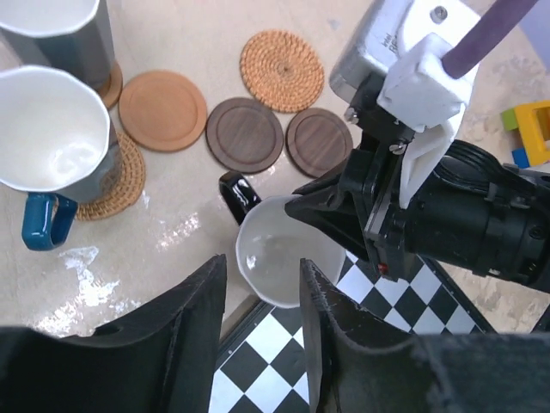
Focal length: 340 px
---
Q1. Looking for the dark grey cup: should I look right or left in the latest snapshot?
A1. left

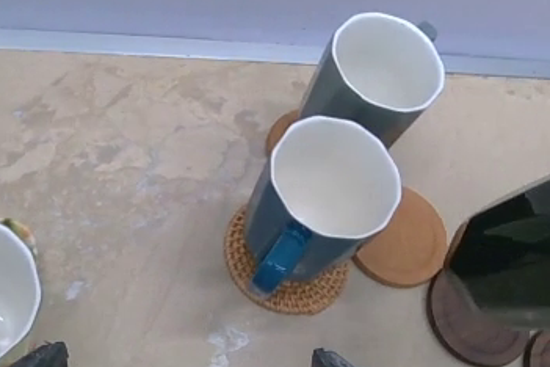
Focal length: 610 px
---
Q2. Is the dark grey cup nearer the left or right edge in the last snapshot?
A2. right

